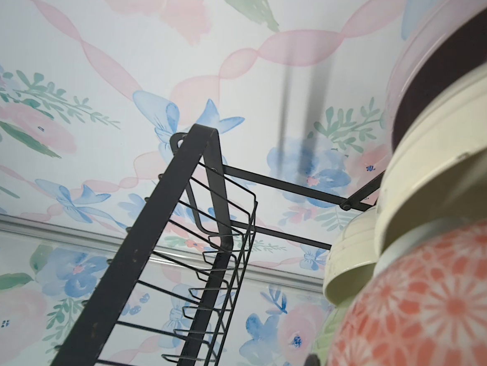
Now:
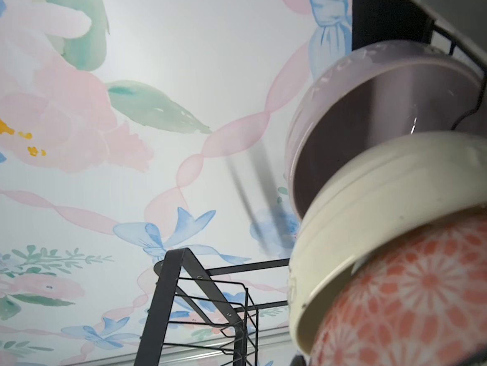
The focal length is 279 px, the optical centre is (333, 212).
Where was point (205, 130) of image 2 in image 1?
[273, 27]
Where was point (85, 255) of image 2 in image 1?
[92, 110]
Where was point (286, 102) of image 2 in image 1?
[365, 33]
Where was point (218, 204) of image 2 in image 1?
[250, 113]
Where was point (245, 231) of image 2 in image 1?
[264, 153]
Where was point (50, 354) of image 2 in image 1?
[13, 201]
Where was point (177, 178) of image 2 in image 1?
[222, 67]
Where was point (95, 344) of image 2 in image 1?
[65, 209]
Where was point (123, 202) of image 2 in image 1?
[156, 68]
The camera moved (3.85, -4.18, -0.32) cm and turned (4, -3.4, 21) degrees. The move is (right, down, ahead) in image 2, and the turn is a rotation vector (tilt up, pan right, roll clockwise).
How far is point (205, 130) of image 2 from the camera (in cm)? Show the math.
In image 1: (273, 27)
Lens distortion: small, but non-square pixels can throw off triangulation
Depth: about 29.6 cm
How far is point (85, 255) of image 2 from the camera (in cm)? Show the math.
In image 1: (92, 110)
Lens distortion: small, but non-square pixels can throw off triangulation
Depth: about 42.5 cm
